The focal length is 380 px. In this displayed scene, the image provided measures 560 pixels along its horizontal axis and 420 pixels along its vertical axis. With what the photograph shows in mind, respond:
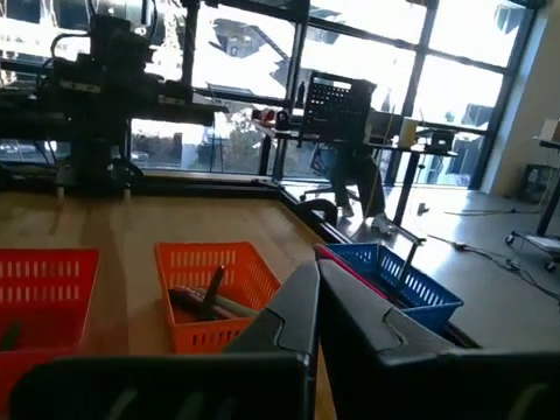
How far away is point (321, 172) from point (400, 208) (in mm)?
819

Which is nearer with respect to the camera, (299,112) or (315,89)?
(315,89)

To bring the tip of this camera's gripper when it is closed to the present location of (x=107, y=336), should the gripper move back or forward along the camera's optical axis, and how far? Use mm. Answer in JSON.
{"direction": "forward", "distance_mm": 237}

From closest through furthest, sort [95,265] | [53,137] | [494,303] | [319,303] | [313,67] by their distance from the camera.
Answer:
[319,303] → [95,265] → [53,137] → [494,303] → [313,67]

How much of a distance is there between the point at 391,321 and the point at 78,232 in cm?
55.5

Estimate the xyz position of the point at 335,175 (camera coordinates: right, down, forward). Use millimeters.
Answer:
(482, -299, 3279)

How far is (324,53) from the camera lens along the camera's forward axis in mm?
3756

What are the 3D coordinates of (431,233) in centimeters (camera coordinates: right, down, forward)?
(136.1, 21.5, 337.5)

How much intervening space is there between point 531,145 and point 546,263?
2.581m

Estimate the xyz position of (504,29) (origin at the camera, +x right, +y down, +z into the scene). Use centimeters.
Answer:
(270.9, -217.6, 447.3)

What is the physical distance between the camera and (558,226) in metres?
3.835

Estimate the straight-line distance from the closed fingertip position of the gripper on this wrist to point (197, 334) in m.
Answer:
0.235

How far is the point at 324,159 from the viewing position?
3452mm

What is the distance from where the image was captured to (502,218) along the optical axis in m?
4.248

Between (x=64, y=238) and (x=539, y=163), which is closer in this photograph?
(x=64, y=238)

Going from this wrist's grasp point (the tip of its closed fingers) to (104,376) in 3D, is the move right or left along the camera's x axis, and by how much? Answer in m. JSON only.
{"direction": "left", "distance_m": 0.028}

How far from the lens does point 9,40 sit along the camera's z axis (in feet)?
9.330

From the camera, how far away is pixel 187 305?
398 millimetres

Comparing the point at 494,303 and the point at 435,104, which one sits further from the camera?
the point at 435,104

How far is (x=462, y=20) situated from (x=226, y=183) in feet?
14.923

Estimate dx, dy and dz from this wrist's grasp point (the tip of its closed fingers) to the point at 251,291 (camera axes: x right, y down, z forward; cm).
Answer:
(-4.4, 7.3, 31.7)

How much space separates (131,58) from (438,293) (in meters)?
0.528

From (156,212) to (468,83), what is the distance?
4875 millimetres

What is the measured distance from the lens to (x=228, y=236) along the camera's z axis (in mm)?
604

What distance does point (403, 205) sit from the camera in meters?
3.498

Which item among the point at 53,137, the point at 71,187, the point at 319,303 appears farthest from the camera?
the point at 53,137

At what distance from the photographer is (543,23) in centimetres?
450.0
